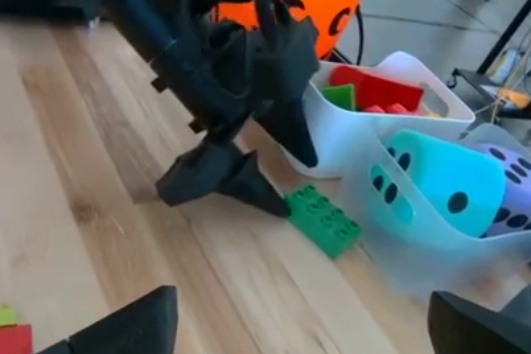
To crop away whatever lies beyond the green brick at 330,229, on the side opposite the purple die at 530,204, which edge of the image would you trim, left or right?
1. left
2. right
1
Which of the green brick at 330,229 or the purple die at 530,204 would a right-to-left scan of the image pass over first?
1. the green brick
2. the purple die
2
